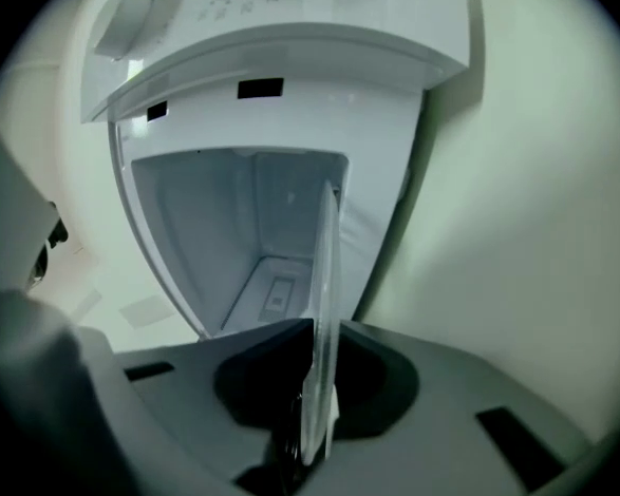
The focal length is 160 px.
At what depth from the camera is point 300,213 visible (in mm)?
370

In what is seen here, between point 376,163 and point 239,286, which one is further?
point 239,286

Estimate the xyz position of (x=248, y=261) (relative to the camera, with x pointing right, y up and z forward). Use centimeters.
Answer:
(-14.3, -3.1, 36.2)

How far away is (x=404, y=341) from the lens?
6.5 cm

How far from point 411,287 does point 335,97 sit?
11.2 centimetres

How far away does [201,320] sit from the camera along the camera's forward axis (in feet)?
0.687

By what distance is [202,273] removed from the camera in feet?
0.668

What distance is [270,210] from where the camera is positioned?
36.9 centimetres

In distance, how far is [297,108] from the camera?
62mm

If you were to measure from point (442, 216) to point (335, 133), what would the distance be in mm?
67

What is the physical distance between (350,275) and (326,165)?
0.259m

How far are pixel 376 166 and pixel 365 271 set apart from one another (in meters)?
0.072

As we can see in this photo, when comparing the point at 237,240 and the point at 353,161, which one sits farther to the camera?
the point at 237,240

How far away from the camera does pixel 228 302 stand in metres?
0.282

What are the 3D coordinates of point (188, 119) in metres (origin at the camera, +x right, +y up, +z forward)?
(-0.074, 0.075, 0.066)

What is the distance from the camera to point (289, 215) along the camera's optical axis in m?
0.375

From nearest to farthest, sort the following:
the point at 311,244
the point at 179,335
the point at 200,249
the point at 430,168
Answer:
the point at 430,168
the point at 200,249
the point at 311,244
the point at 179,335
